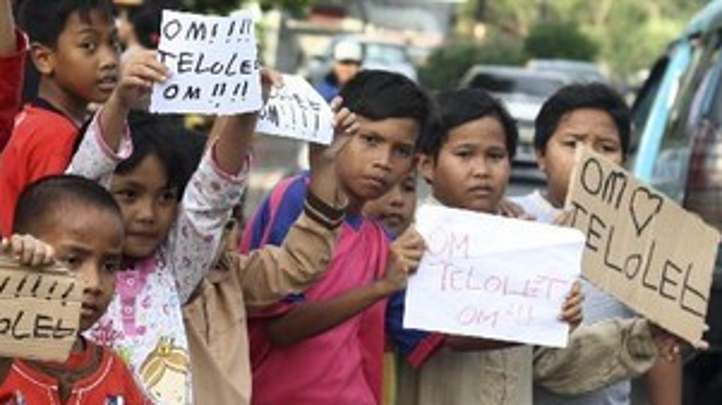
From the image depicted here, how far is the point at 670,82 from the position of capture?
1271 cm

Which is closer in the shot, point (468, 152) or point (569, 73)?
point (468, 152)

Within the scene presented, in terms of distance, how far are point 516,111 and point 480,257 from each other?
83.6ft

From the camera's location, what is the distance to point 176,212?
492cm

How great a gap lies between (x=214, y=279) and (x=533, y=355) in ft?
2.91

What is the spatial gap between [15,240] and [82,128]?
1301 millimetres

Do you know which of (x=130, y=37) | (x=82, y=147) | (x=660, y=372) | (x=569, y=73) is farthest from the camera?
(x=569, y=73)

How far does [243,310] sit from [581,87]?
1254 mm

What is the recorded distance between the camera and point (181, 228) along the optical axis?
16.1 ft

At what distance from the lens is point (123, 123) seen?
479cm

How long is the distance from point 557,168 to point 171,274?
1344 millimetres

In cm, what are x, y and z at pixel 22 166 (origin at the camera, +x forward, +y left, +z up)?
(508, 70, 7)

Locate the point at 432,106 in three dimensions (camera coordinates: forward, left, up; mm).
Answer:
(5476, -159, 212)

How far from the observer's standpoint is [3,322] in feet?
12.7

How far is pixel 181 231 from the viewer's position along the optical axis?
4.92 metres

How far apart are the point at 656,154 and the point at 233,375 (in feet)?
23.3

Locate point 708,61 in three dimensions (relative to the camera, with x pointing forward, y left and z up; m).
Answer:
(11.34, -1.59, 0.65)

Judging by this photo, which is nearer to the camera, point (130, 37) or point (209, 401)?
point (209, 401)

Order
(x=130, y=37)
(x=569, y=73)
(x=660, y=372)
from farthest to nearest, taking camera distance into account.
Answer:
(x=569, y=73) > (x=130, y=37) > (x=660, y=372)

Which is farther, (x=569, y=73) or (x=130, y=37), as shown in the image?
(x=569, y=73)

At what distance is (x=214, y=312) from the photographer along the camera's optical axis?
203 inches

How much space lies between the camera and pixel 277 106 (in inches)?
196

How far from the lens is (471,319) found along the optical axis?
17.1 ft
